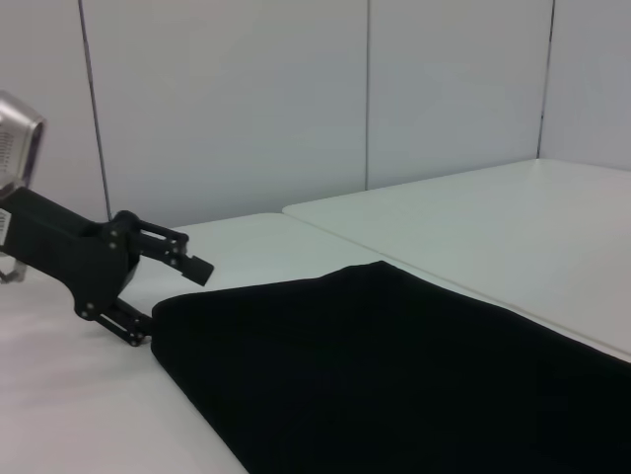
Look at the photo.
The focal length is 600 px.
How far does the camera sit from the point at (55,400)? Reply in plain English.
=> The point at (55,400) is at a depth of 0.392 metres.
What distance separates the point at (542,141) from the camera? Reply in plain English.
=> The camera is separated from the point at (542,141) by 1.122 metres.
Now find how far the point at (55,400) is from the point at (535,344). Reply in plain English.
=> Measured point to point, the point at (535,344) and the point at (55,400) are 0.337 metres apart.
Can you estimate how far the point at (455,176) is from the point at (421,426)? Reply in plain English.
=> The point at (421,426) and the point at (455,176) sit about 0.721 metres from each other.
Find the distance between the point at (595,155) and the camera. Reply in plain English.
=> The distance from the camera to the point at (595,155) is 1.046 metres.
